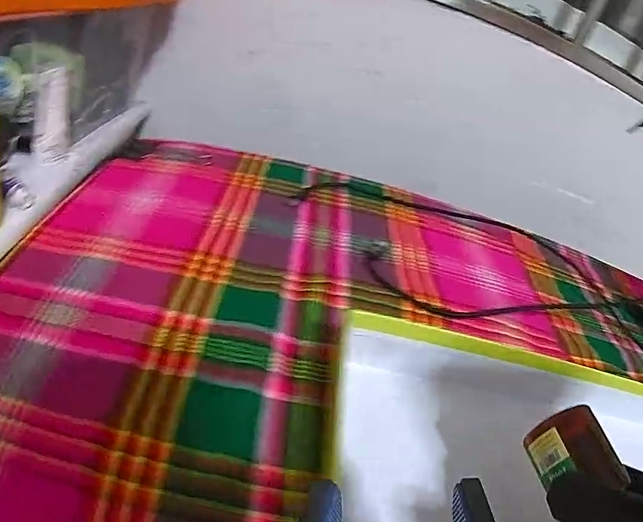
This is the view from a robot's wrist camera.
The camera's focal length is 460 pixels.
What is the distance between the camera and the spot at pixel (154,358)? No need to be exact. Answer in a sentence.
The z-distance from the camera to the spot at pixel (154,358) is 8 in.
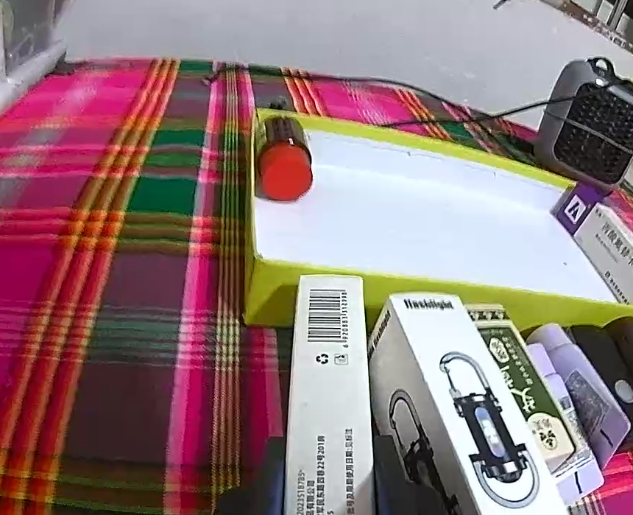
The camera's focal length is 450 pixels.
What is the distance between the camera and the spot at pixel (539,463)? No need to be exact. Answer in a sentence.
The z-distance from the camera to the spot at pixel (539,463) is 4 in.
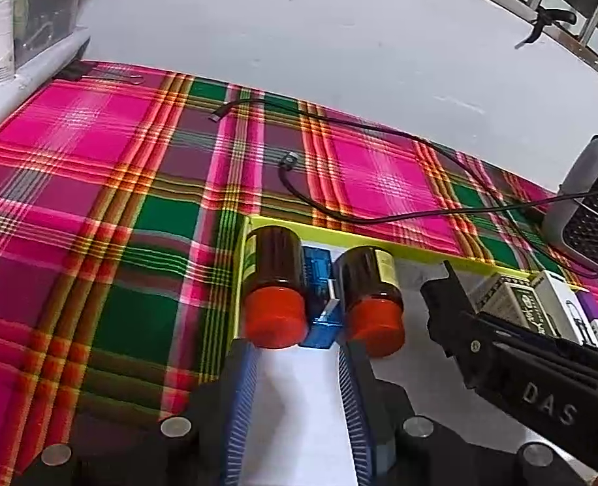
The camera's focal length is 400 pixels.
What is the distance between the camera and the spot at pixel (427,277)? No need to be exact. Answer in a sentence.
The z-distance from the camera to the spot at pixel (427,277) is 10 in.
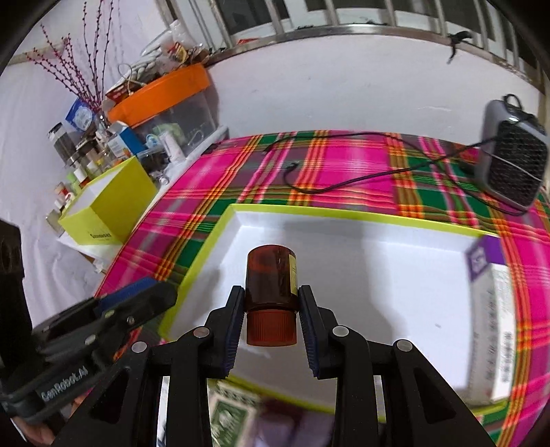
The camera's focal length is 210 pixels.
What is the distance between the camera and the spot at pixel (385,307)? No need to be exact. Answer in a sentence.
The z-distance from the camera to the spot at pixel (385,307) is 6 in.
